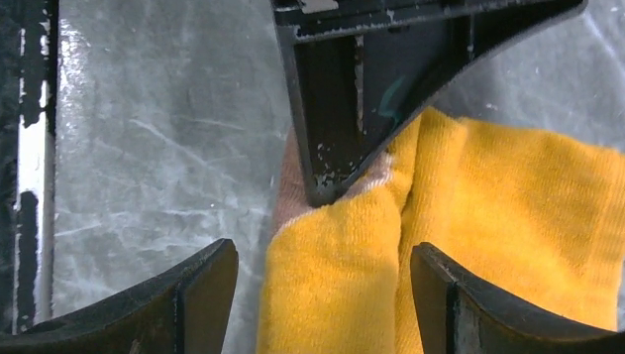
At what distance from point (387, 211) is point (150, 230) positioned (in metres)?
0.10

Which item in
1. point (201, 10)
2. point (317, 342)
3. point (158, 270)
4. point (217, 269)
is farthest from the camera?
point (201, 10)

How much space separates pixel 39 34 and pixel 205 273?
0.15 metres

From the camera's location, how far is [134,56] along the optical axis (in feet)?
0.66

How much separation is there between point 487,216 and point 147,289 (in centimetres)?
15.4

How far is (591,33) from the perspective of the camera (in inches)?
9.47

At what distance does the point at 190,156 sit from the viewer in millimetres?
197

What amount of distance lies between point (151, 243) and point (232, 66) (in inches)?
3.47

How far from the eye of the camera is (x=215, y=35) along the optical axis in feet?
0.68

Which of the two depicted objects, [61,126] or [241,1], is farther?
[241,1]

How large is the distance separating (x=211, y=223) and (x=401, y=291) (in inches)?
3.48

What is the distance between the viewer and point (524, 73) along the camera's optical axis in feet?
0.75

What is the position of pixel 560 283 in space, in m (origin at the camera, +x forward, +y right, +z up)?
(0.191, 0.116, -0.050)

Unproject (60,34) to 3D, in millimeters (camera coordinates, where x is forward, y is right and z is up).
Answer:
(197, -110, 62)

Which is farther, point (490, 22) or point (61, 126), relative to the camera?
point (61, 126)

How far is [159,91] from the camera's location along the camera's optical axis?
200mm

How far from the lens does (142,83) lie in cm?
19.9

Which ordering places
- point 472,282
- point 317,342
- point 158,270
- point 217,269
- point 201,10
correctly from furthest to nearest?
point 201,10 → point 158,270 → point 317,342 → point 217,269 → point 472,282

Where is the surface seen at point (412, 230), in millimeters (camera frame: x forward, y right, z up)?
(179, 42, -23)

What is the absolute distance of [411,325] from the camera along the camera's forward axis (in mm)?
177

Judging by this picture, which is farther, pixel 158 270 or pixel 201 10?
pixel 201 10

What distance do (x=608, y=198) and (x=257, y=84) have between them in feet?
0.56

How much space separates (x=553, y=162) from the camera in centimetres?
19.6
